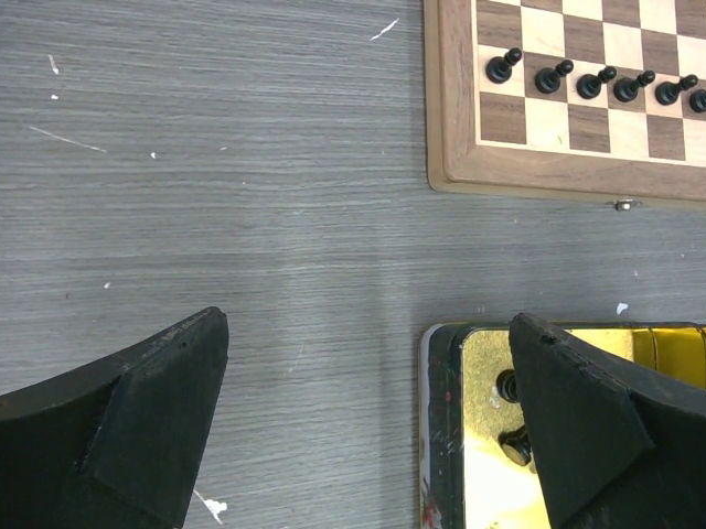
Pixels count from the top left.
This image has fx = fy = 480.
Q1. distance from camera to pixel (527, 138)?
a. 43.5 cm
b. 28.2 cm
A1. b

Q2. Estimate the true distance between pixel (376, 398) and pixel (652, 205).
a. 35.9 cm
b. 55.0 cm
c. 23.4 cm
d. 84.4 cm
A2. c

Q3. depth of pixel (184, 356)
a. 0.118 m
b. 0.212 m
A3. a

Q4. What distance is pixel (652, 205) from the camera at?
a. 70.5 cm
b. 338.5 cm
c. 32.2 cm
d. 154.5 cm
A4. c

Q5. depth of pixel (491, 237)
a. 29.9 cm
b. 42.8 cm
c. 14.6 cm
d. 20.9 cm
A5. a

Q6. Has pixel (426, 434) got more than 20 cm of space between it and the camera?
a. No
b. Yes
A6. b

